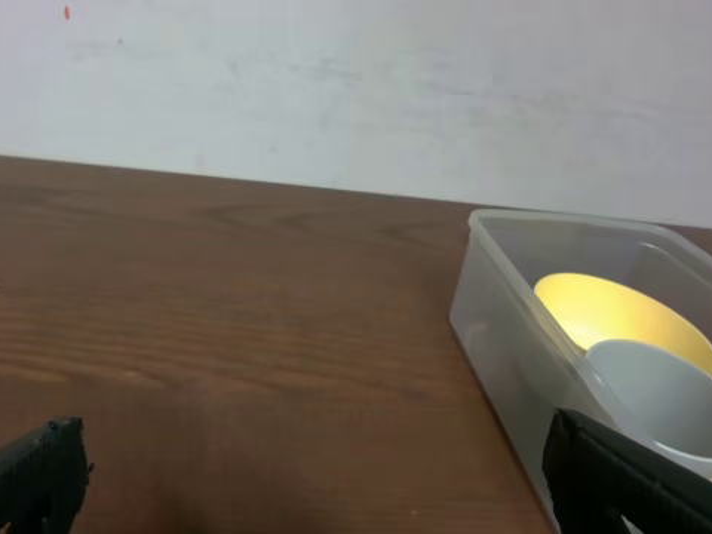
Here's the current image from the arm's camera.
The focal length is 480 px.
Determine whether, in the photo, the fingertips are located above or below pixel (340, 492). The fingertips appear above pixel (340, 492) in the photo.
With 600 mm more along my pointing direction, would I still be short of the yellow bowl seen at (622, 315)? no
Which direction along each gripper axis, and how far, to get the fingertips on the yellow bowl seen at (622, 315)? Go 237 mm right, 117 mm down and 235 mm forward.
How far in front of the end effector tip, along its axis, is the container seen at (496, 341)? Something like 201 mm.
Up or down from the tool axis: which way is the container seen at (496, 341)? In the tool frame, pointing straight at the container seen at (496, 341) requires the gripper to move down.
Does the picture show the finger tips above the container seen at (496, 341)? No.
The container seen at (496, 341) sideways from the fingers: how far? Looks like 129 mm right.
